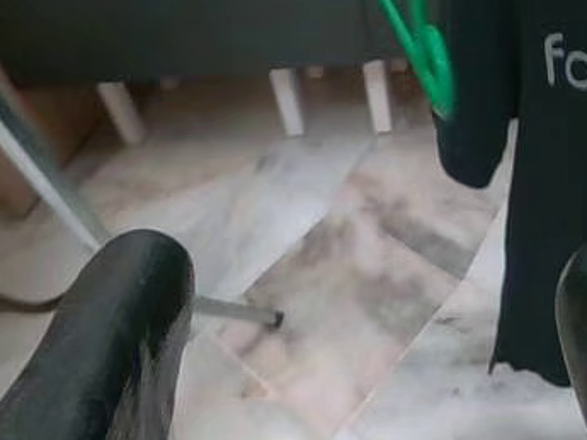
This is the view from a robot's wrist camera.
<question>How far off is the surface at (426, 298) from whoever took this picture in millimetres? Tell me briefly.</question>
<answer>Its depth is about 1012 millimeters.</answer>
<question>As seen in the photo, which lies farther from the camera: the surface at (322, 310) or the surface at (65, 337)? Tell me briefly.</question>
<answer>The surface at (322, 310) is the more distant one.</answer>
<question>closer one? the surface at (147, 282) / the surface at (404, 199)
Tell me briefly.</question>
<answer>Going with the surface at (147, 282).</answer>
